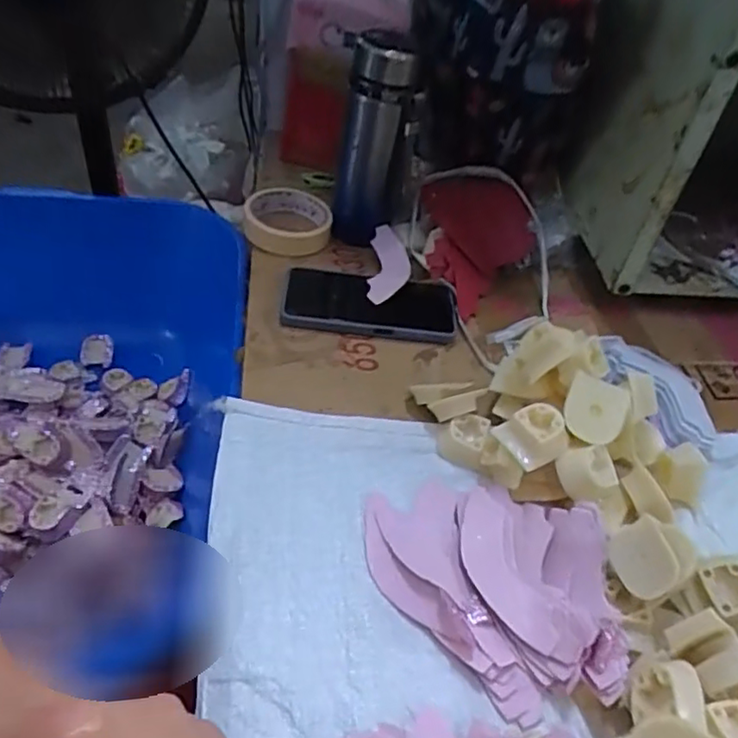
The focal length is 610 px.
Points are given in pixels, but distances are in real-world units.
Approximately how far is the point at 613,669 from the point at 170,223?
26.93 inches

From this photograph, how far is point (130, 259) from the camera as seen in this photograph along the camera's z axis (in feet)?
2.723

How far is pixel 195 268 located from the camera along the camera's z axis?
824mm

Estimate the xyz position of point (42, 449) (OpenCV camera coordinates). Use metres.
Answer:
(-0.316, 0.078, 0.593)

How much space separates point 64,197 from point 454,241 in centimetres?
50.5

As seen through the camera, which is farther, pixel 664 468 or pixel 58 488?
pixel 58 488

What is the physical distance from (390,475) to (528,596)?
128 mm

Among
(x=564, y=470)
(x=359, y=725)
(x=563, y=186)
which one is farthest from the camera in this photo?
(x=563, y=186)

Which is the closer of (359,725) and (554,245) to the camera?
(359,725)

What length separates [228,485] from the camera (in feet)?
1.407

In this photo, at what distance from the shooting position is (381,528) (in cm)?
42.0

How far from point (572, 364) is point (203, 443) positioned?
402 mm

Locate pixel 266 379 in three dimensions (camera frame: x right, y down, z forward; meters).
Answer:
(-0.088, 0.009, 0.526)

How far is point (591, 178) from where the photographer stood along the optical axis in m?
0.641

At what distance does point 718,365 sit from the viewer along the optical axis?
57.9 cm

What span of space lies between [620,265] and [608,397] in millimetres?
196

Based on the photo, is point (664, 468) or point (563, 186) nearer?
point (664, 468)

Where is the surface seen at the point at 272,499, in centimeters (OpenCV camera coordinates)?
(-6.8, 9.2, 43.2)

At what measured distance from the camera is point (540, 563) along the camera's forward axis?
40.3 cm

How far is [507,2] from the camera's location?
0.514 m

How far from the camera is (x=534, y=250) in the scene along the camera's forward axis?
2.094 ft

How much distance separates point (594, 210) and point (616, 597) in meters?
0.402

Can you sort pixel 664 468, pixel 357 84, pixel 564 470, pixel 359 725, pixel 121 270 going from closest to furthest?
pixel 359 725
pixel 564 470
pixel 664 468
pixel 357 84
pixel 121 270
